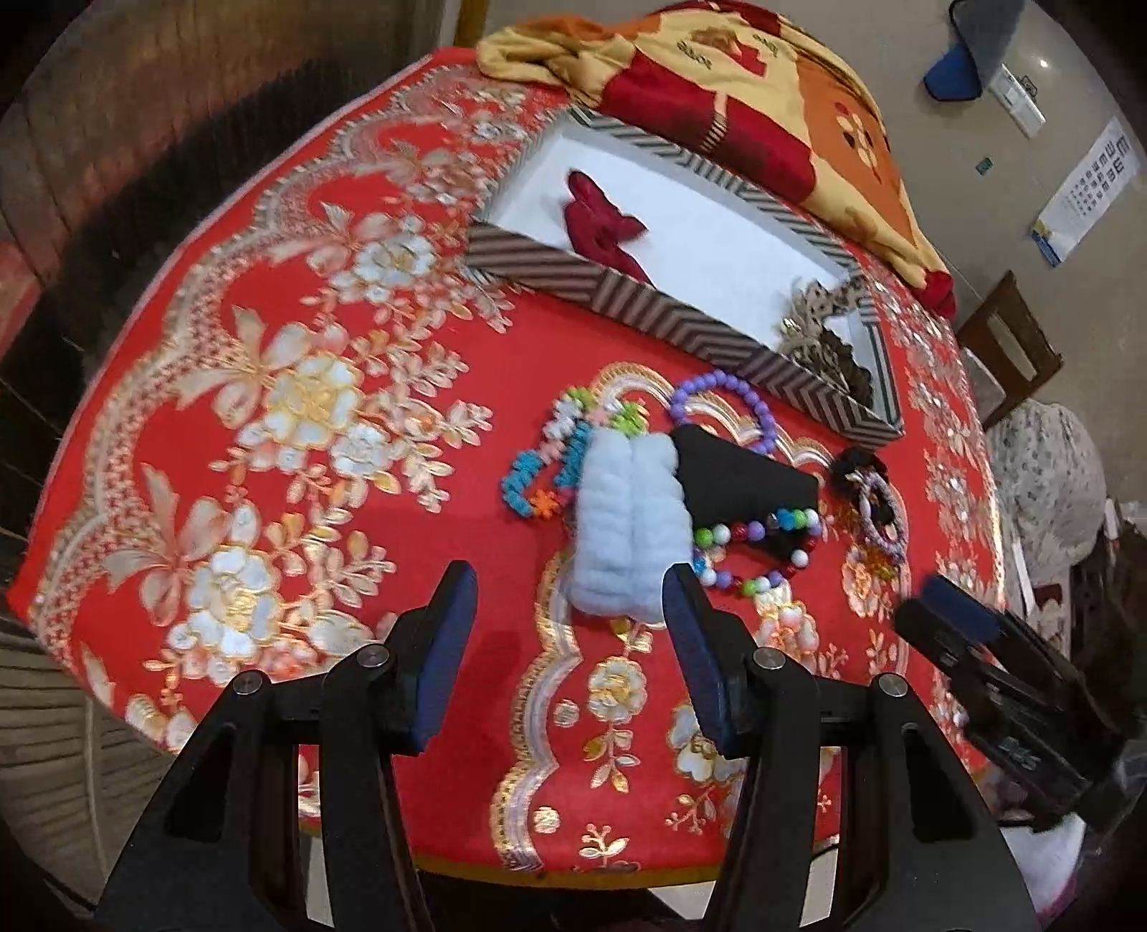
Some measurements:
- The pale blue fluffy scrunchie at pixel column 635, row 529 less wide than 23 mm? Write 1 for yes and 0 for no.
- 0
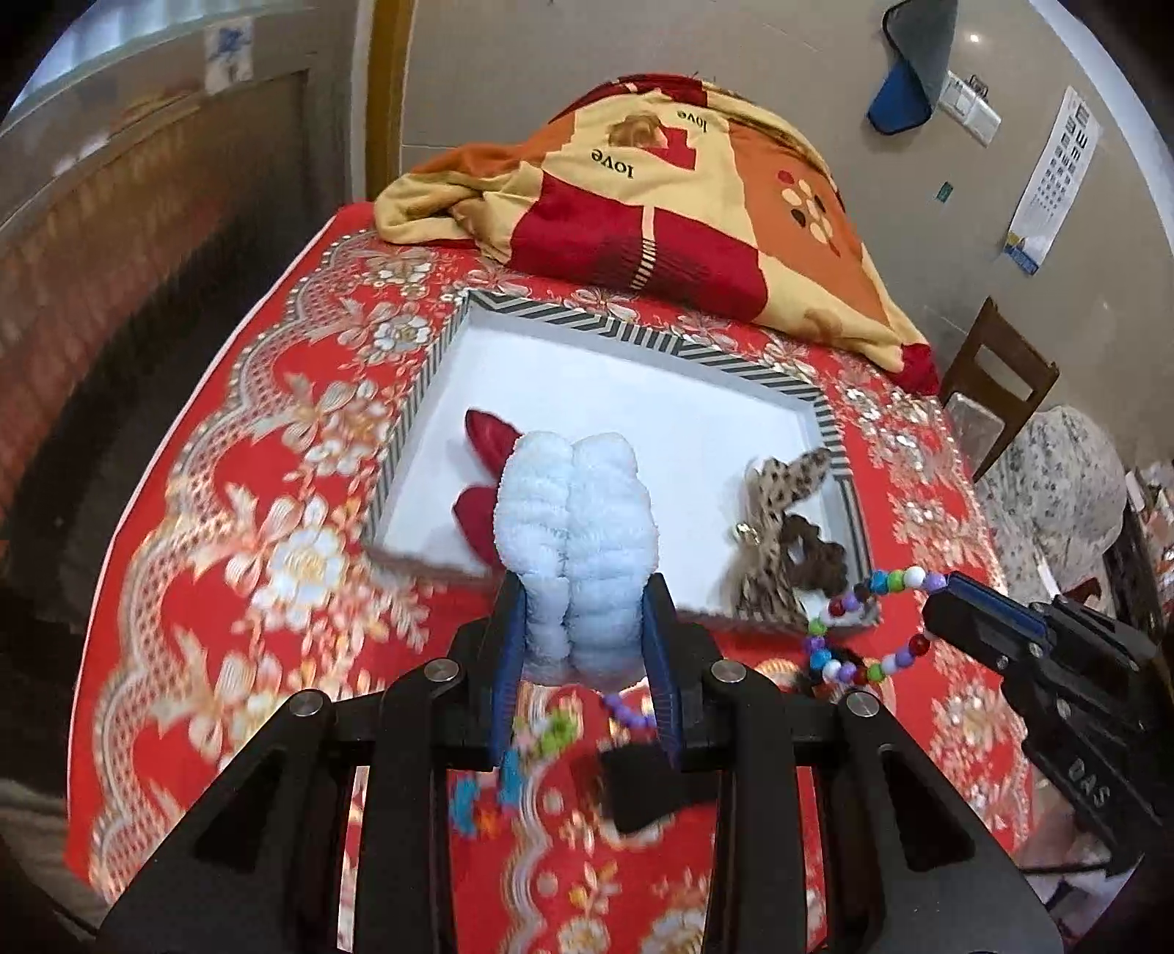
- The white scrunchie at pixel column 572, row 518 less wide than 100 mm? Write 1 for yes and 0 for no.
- 1
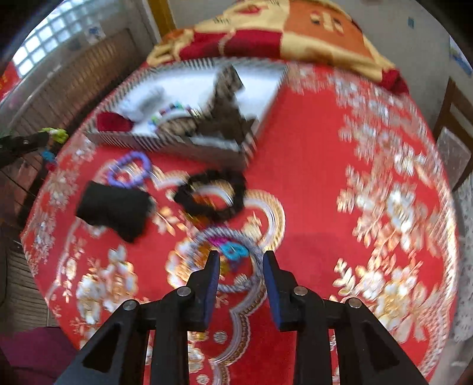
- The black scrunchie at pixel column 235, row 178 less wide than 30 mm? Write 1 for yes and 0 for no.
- 0
